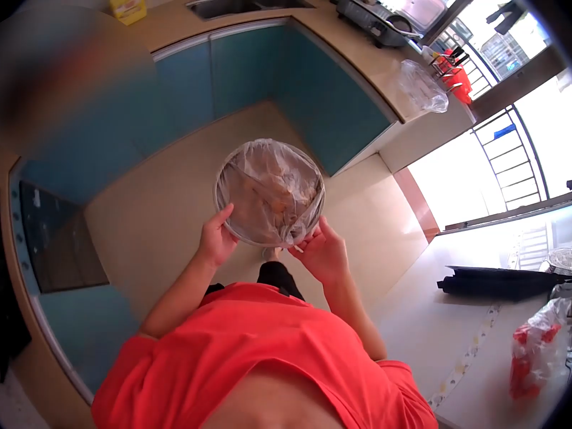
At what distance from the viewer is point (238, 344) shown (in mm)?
193

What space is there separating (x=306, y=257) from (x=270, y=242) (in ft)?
0.281

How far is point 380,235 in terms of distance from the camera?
1.650m

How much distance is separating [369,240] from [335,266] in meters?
1.485

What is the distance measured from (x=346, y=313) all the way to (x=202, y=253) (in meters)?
0.278

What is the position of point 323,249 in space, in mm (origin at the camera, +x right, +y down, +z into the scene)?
(70, 64, 405)

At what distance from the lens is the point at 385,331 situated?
0.984m

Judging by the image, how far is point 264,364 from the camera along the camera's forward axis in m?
0.162

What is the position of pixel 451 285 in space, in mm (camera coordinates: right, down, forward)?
(890, 353, 873)

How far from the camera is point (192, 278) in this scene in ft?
1.155

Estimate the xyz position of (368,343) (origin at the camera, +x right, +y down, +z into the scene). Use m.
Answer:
(0.158, 0.235, 0.334)

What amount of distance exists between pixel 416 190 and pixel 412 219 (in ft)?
6.613

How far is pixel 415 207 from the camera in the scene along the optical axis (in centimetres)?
365.0

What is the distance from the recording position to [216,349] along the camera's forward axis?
0.600 feet

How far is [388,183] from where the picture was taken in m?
1.644

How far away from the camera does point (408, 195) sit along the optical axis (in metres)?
3.379

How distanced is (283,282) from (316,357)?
24.59 inches
